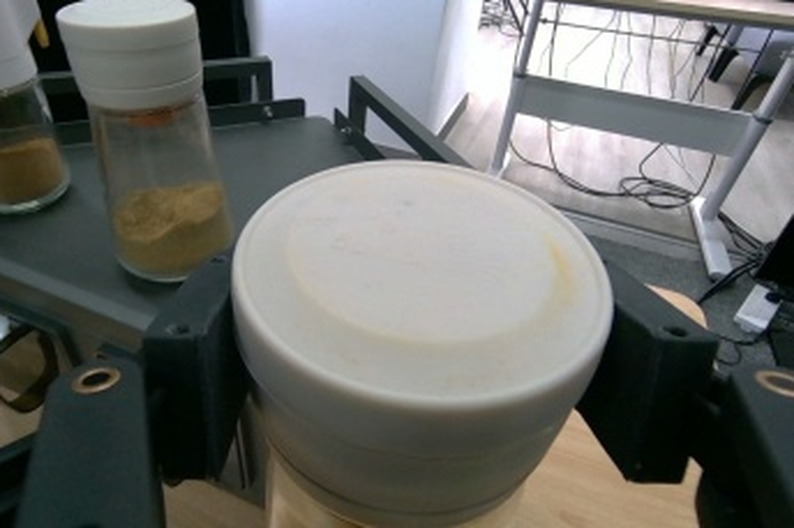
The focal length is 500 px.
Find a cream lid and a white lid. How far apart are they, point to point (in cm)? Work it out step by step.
Cream lid: pixel (421, 282), depth ≈ 7.5 cm
White lid: pixel (132, 44), depth ≈ 19.6 cm
Difference across the image ≈ 13.0 cm
Depth difference = 19.6 - 7.5 = 12.1 cm
Straight-line distance = √(difference across the image² + depth difference²) = √(13.0² + 12.1²) = 17.8 cm
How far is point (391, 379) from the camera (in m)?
0.062
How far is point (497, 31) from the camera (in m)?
3.890
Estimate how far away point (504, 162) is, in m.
2.032
